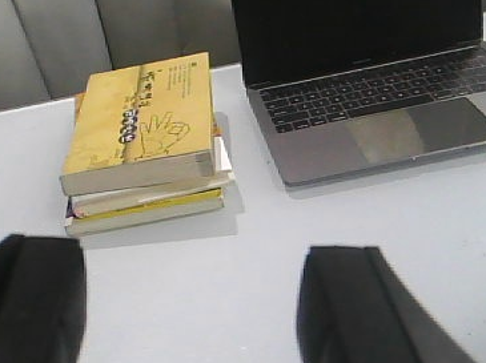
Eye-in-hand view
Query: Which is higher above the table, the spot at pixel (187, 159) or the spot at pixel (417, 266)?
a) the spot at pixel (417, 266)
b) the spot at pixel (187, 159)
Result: b) the spot at pixel (187, 159)
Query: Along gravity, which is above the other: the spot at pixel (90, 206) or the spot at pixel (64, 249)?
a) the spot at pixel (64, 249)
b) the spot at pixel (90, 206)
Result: a) the spot at pixel (64, 249)
